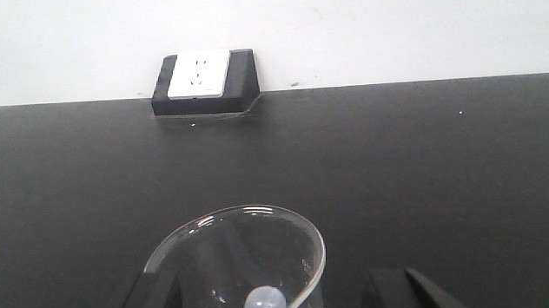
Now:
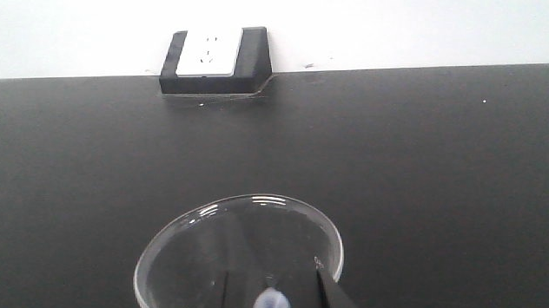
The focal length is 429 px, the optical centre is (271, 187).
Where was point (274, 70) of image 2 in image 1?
[261, 90]
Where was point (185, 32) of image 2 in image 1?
[175, 56]
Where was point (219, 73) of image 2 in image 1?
[209, 94]
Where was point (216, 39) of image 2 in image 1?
[205, 62]
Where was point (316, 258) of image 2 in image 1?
[304, 260]
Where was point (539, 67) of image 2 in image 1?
[511, 78]
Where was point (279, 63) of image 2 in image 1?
[266, 83]
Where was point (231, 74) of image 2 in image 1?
[220, 94]
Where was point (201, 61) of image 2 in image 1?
[192, 83]
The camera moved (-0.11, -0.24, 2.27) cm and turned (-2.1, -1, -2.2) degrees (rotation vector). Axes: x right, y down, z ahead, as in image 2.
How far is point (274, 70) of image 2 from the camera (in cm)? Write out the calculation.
Match in image 1: (261, 90)
Lens distortion: small
Without the rotation = (261, 90) rotated by (2.1, 1, 2.2) degrees = (272, 73)
Parallax in y = 73 - 70 = 3 px, too small to triangulate
Depth ≈ 67.3 cm
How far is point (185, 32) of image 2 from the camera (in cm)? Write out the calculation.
Match in image 1: (175, 56)
Lens distortion: small
Without the rotation = (175, 56) rotated by (2.1, 1, 2.2) degrees = (187, 36)
Parallax in y = 36 - 32 = 4 px, too small to triangulate
Depth ≈ 66.2 cm
